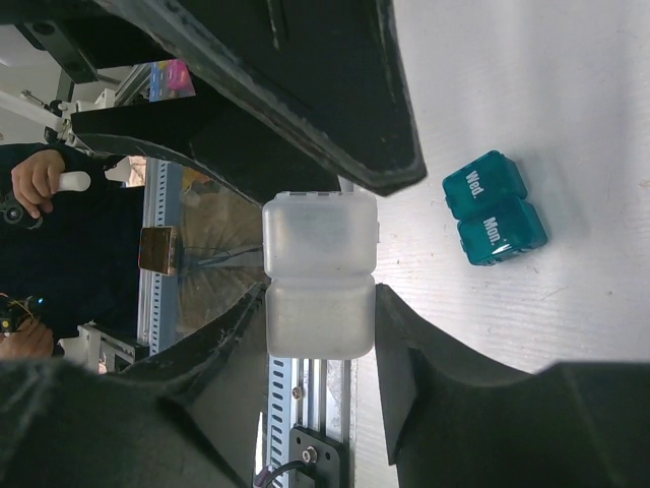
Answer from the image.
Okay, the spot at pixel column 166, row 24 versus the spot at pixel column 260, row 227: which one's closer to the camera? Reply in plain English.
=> the spot at pixel column 166, row 24
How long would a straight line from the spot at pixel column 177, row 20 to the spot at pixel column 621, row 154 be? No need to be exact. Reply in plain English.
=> I get 21 centimetres.
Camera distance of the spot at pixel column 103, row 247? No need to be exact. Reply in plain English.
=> The spot at pixel column 103, row 247 sits about 89 centimetres away.
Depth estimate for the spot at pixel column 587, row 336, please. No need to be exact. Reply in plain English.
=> 20 centimetres from the camera.
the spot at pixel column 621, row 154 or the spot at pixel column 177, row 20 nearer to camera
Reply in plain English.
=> It looks like the spot at pixel column 177, row 20 is nearer.
